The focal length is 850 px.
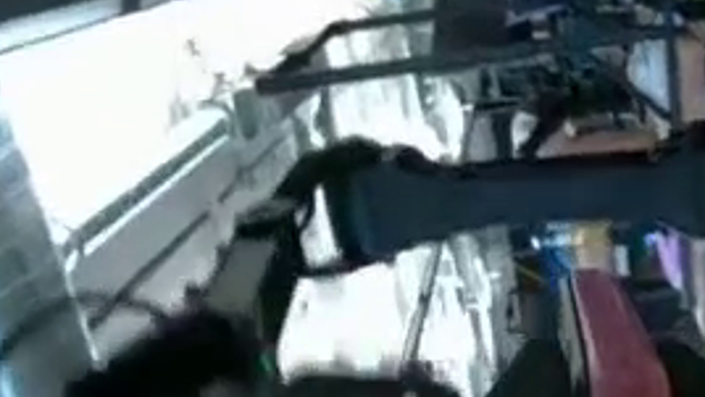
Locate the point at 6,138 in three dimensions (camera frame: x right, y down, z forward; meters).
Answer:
(-1.045, -0.183, 2.932)

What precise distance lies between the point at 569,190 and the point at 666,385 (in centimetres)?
48.7

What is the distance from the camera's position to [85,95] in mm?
3742

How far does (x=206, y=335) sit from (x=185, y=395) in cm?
2.8

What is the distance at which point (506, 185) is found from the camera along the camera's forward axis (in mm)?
570

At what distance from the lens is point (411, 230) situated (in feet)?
1.972

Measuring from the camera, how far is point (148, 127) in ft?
13.632

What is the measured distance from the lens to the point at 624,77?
2255mm

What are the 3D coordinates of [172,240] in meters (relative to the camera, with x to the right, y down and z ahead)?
(-0.829, 0.208, 4.349)

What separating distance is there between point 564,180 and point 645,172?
0.181ft

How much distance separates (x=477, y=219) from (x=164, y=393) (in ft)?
0.929

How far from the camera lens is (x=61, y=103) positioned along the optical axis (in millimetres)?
3606

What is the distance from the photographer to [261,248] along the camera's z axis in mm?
511

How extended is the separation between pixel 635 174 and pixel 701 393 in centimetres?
47.5

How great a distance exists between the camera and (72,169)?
3.646 meters

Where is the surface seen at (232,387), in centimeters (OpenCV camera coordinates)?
(-4.6, 7.7, 36.1)

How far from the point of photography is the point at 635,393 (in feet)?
0.263
